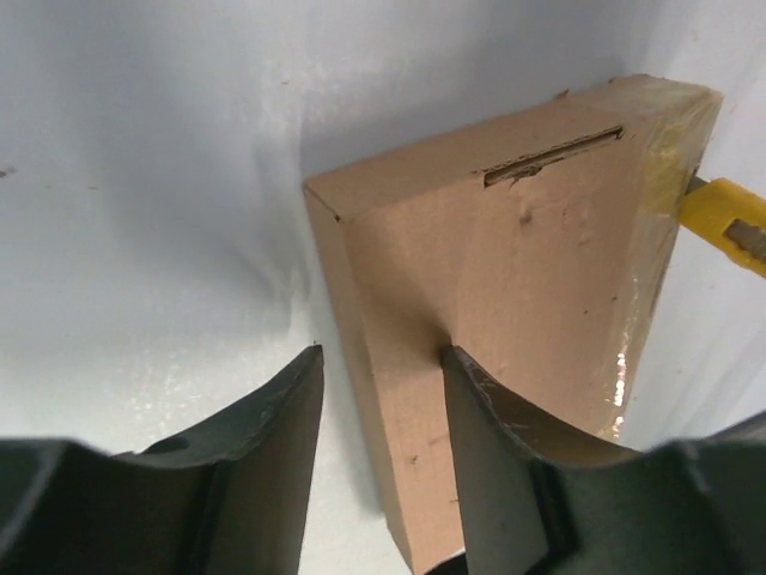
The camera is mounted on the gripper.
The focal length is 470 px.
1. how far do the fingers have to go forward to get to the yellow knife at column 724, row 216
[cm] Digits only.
3.2
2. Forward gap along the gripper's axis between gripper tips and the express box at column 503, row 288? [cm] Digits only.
1.3
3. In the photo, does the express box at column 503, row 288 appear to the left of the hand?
No.
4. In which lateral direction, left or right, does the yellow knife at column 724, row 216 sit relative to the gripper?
right
